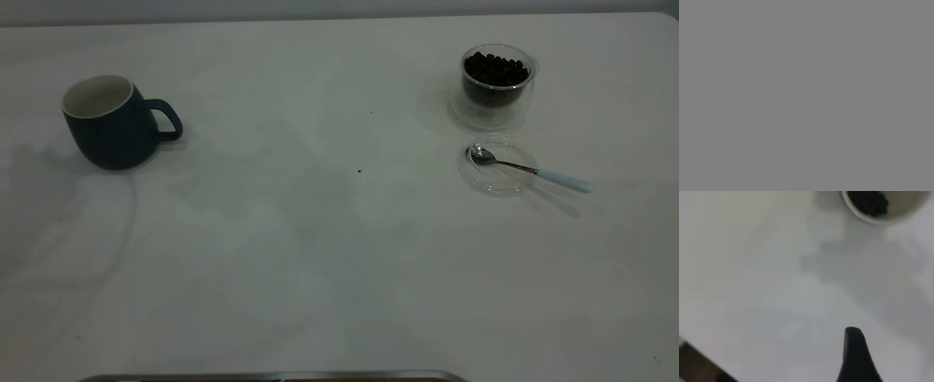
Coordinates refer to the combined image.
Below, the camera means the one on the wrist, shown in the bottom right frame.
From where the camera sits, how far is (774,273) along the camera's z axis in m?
0.37

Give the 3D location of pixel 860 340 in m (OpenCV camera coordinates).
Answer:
(0.023, 0.023, 0.109)

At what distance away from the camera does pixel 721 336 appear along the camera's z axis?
435 mm

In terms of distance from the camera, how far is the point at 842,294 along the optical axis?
35.9cm

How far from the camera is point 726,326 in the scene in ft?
1.40

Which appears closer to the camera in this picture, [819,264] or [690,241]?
[819,264]

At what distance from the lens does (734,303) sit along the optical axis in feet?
1.33

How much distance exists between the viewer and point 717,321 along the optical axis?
0.42 metres

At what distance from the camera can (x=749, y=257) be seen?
37.1cm

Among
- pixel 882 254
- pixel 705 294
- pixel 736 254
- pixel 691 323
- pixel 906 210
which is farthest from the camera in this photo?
pixel 691 323

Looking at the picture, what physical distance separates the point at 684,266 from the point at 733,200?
14.1 centimetres

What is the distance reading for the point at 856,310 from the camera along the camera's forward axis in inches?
14.32

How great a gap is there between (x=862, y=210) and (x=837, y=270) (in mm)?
87

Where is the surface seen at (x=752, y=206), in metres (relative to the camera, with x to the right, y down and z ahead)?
(-0.079, -0.117, 0.344)

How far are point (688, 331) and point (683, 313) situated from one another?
0.04m

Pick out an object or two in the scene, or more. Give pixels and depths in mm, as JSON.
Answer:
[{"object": "coffee cup", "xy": [878, 207], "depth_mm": 308}]

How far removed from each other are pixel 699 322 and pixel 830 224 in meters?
0.29

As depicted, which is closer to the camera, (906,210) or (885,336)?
(906,210)
